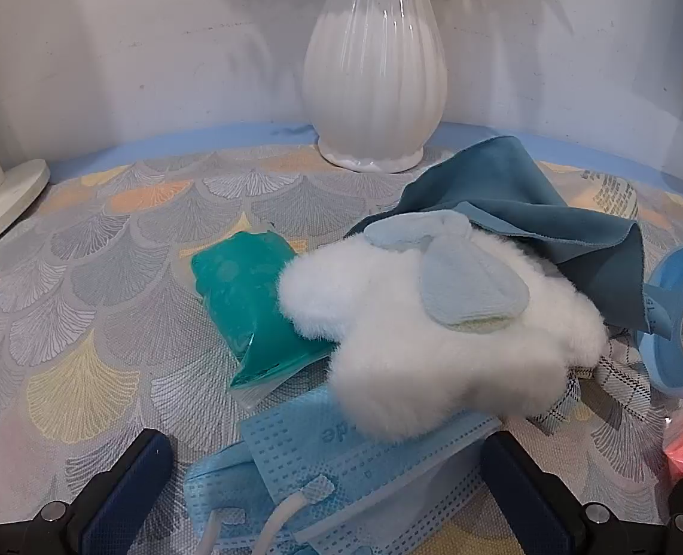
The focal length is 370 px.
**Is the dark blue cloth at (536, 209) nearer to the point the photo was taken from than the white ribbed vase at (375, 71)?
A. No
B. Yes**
B

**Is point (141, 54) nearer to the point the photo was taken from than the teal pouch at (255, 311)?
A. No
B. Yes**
A

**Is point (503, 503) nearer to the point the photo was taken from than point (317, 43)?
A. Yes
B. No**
A

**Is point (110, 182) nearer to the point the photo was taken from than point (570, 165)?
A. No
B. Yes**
B

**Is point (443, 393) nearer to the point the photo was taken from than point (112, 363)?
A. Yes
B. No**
A

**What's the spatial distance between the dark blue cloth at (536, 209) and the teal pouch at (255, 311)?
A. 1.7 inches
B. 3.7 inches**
B

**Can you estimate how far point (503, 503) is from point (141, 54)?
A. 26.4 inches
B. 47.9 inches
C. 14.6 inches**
C

